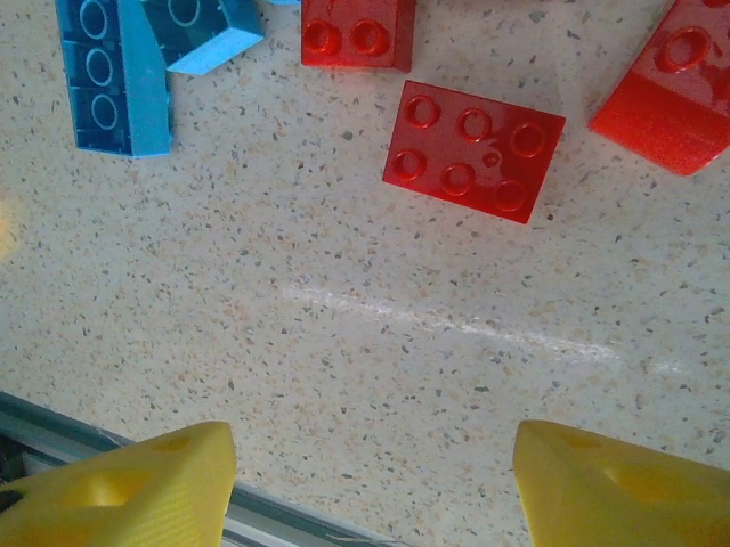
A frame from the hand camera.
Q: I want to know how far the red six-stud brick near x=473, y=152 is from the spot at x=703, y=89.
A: 2.2 inches.
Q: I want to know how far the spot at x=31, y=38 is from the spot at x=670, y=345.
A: 11.5 inches.
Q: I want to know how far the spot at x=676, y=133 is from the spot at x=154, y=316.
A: 9.1 inches.
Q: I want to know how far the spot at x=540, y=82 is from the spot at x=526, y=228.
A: 1.8 inches.
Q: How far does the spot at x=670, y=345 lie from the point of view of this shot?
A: 5.8 inches.
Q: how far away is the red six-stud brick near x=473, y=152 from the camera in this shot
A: 5.2 inches.
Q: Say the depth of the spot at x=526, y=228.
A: 6.0 inches.
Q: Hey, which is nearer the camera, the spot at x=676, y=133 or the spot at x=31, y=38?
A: The spot at x=676, y=133.
